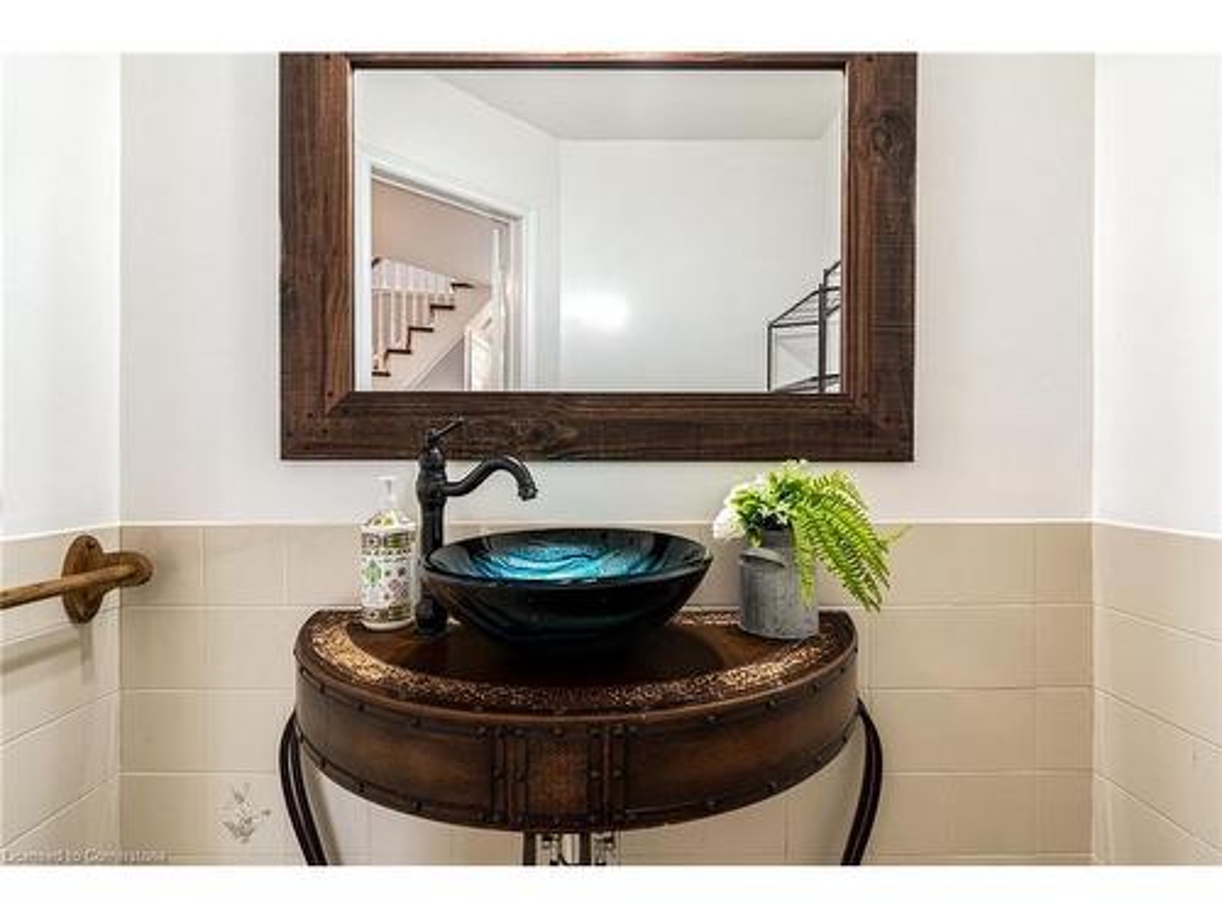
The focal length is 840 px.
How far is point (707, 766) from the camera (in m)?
1.02
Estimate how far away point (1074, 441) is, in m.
1.44
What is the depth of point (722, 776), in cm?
103.2
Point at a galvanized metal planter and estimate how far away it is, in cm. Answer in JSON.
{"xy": [773, 590], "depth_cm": 125.9}
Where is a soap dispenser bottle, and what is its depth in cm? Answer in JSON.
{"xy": [387, 566], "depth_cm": 129.0}
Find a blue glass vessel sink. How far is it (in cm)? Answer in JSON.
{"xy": [565, 585], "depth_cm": 104.9}
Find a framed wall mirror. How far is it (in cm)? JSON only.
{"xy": [600, 255], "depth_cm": 143.6}
